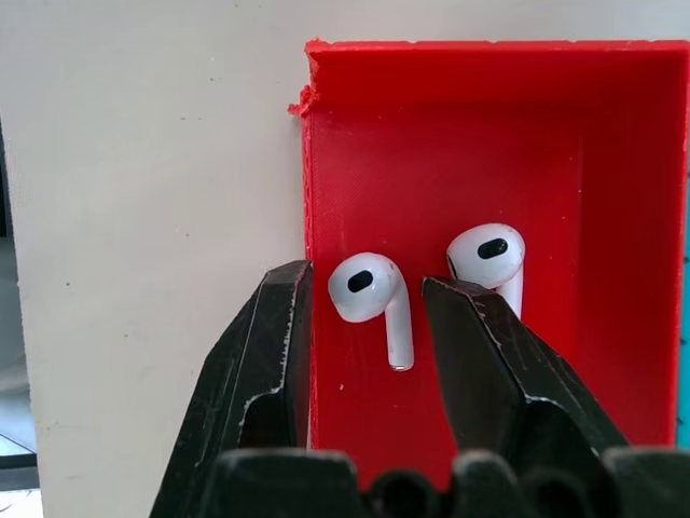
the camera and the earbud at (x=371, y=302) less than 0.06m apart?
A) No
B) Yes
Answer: A)
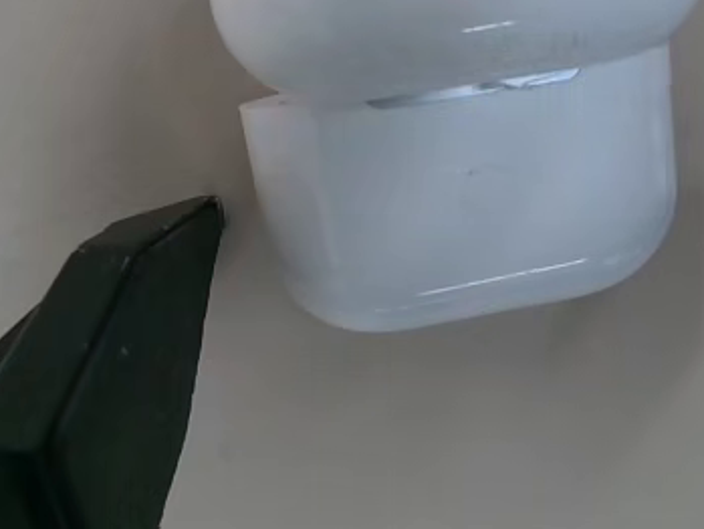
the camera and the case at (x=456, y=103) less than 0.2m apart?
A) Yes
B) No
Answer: A)
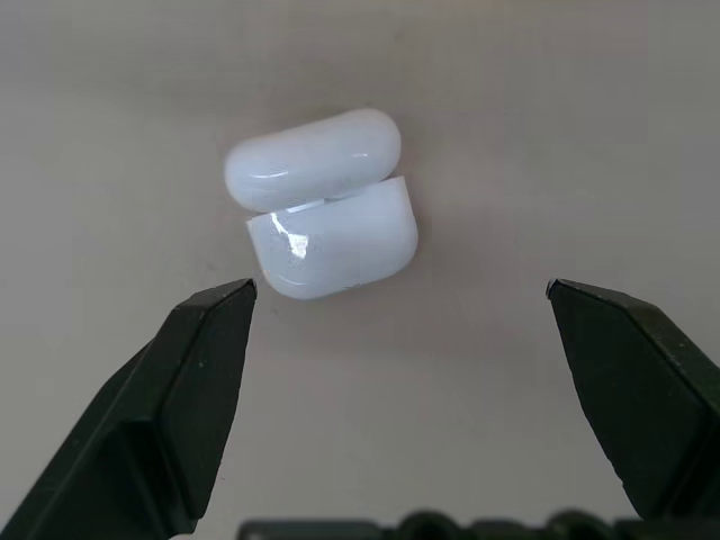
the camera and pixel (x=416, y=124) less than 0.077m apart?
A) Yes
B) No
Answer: B)
